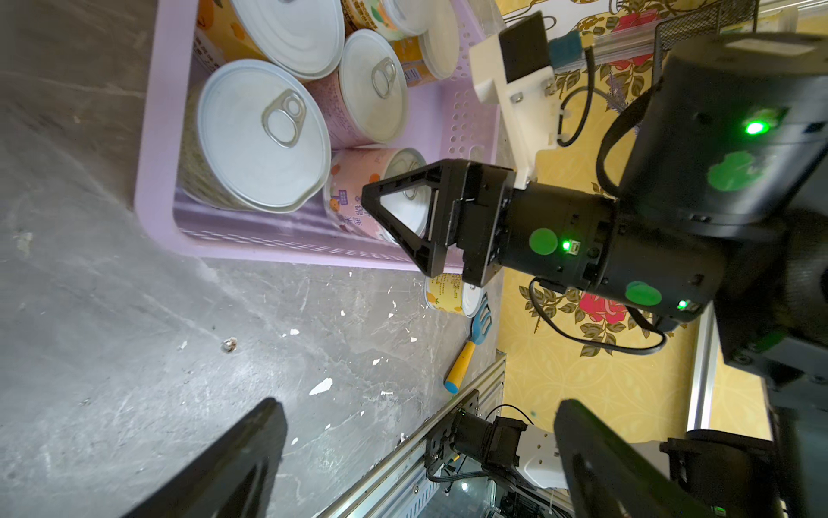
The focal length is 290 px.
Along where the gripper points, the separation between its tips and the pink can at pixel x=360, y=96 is 0.18 metres.
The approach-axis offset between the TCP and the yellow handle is 0.30 metres.
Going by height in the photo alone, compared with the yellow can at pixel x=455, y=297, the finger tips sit lower.
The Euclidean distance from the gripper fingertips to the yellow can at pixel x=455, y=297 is 0.31 metres.
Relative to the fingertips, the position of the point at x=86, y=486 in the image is lower.
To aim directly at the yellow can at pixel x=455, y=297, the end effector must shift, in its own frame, down.
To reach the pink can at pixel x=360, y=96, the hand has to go left.
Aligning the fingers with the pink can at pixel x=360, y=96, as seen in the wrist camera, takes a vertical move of 0.09 metres up.
